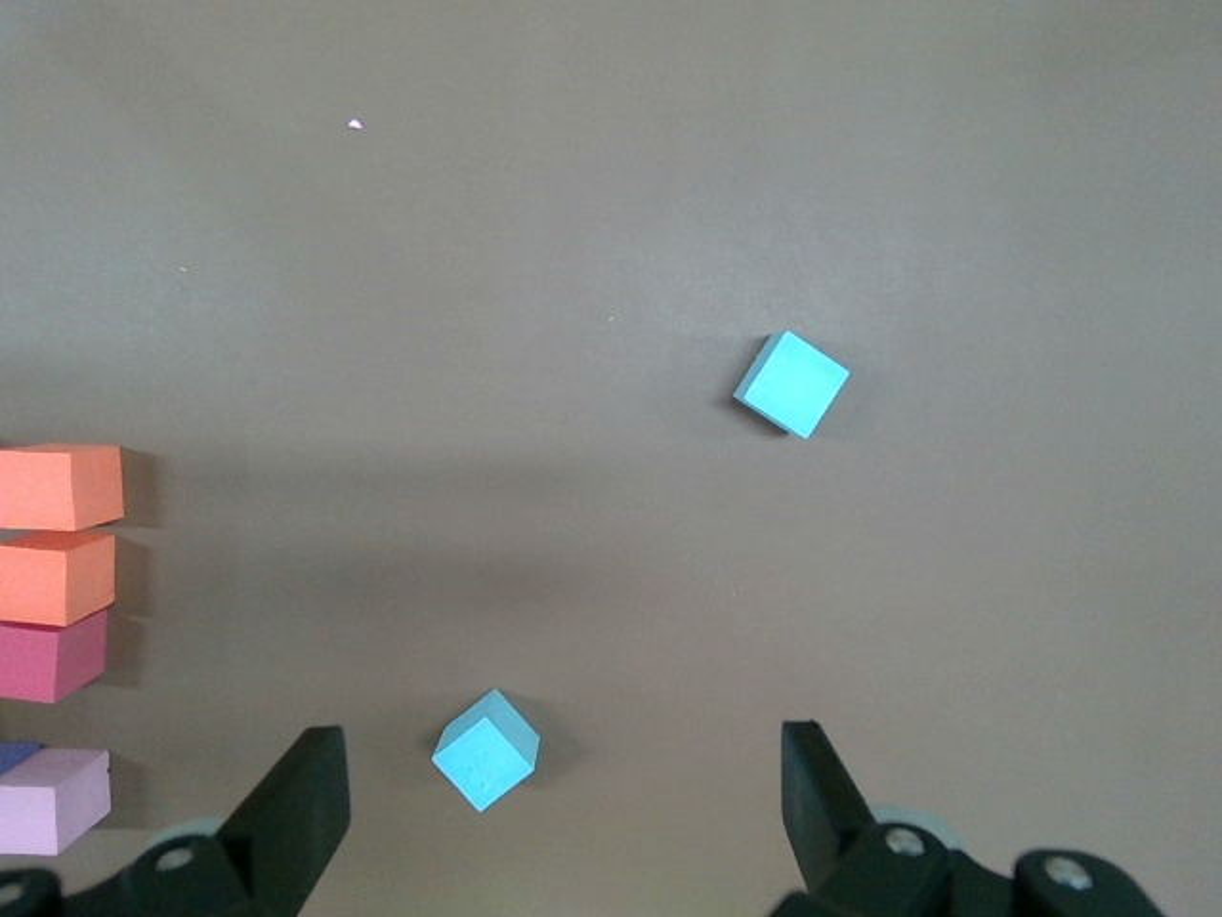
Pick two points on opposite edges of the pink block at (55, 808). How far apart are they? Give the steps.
Physical size ≈ 8.9 cm
Edges: (55, 749), (55, 854)
Size in the image = 854 - 749 = 105 px
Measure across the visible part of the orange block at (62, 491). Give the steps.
Physical size ≈ 6.7 cm
Edges: (62, 444), (62, 530)
Size in the image = 530 - 444 = 86 px
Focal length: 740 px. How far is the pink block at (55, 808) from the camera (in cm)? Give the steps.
Distance = focal length × physical size / size in the image = 740 × 8.9 / 105 = 62.7 cm
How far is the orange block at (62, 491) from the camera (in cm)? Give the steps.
Distance = focal length × physical size / size in the image = 740 × 6.7 / 86 = 57.7 cm
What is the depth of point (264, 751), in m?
0.660
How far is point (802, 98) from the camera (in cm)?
58.6
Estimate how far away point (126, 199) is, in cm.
60.3
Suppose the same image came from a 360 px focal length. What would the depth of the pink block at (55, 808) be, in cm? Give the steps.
Distance = focal length × physical size / size in the image = 360 × 8.9 / 105 = 30.5 cm
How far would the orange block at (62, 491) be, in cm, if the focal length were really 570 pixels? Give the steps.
Distance = focal length × physical size / size in the image = 570 × 6.7 / 86 = 44.4 cm
